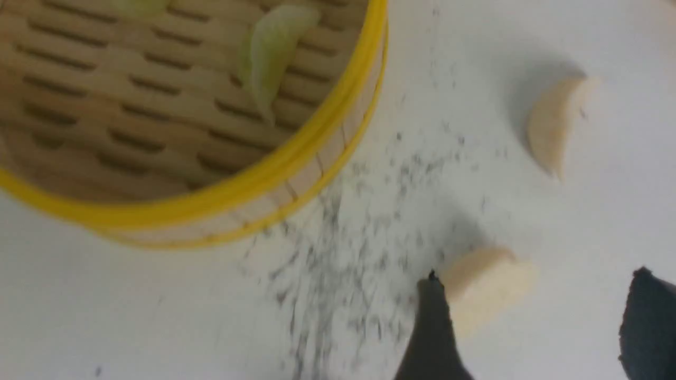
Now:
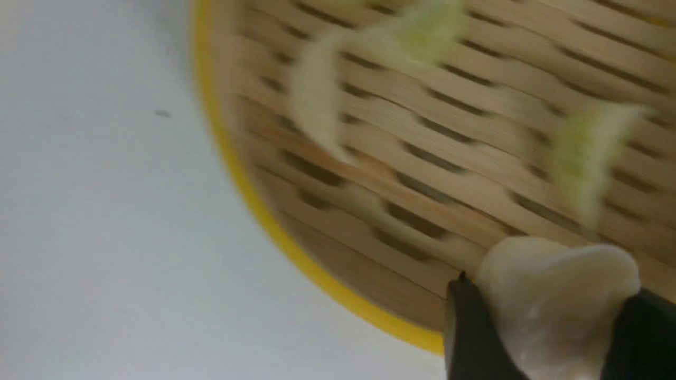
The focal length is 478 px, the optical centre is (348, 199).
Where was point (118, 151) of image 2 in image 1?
out of view
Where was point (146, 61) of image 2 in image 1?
out of view
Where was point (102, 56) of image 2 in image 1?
out of view
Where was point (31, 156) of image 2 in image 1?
out of view
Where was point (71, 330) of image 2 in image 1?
out of view
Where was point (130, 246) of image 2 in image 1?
out of view
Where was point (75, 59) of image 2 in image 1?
out of view
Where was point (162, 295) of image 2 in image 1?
out of view
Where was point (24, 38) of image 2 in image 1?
out of view
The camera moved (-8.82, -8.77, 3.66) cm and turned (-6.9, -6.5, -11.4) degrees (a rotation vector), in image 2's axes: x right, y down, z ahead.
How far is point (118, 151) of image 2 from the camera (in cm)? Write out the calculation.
Match in image 1: out of view, so can't triangulate
Depth ≈ 26.6 cm
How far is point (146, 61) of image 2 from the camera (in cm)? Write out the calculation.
Match in image 1: out of view, so can't triangulate
Depth ≈ 27.1 cm
